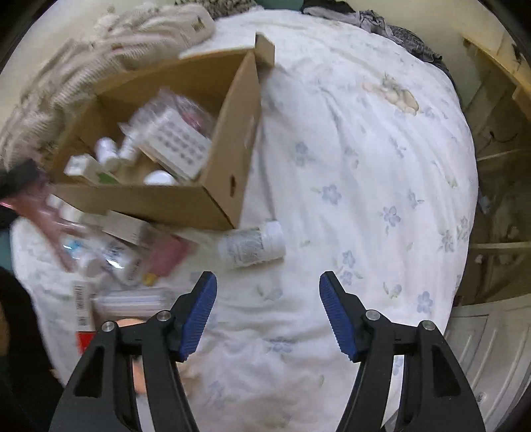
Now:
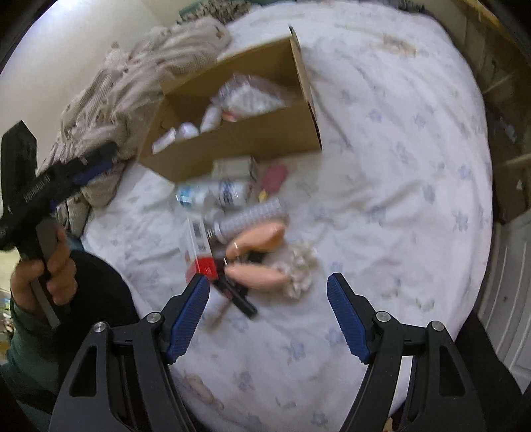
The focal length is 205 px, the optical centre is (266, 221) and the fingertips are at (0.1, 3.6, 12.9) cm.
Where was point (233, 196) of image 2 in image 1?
[116, 270]
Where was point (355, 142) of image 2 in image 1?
[287, 229]
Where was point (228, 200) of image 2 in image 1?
[112, 271]
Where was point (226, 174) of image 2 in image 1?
[116, 236]
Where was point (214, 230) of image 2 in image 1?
[97, 303]
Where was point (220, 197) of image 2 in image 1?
[105, 264]
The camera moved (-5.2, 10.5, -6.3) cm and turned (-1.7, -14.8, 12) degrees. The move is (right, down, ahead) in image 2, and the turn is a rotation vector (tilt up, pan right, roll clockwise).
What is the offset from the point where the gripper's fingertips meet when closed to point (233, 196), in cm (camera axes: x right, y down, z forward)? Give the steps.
Match in image 1: (116, 270)
Lens distortion: too large to triangulate
Depth by eye ≈ 26.3 cm
Right of the camera = (x - centre x) * depth / focal length = (233 - 266) * 26.3 / 205 = -4.2 cm
Down from the camera = (y - centre y) * depth / focal length = (196 - 221) * 26.3 / 205 = -3.2 cm
Offset = (right, down, depth) - fingertips = (-4.2, -3.2, 26.3) - (0.1, 3.6, 12.9) = (-4.3, -6.8, 13.4) cm
Would the fingertips close on that exact spot? no
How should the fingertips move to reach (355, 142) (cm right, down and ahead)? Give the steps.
Match in image 1: (287, 229)
Lens distortion: too large to triangulate
Depth by eye ≈ 25.1 cm
Right of the camera ≈ 12.3 cm
Down from the camera ≈ -11.0 cm
Offset = (right, down, depth) - fingertips = (12.3, -11.0, 25.1) - (0.1, 3.6, 12.9) = (12.2, -14.6, 12.2) cm
Would the fingertips close on that exact spot? no
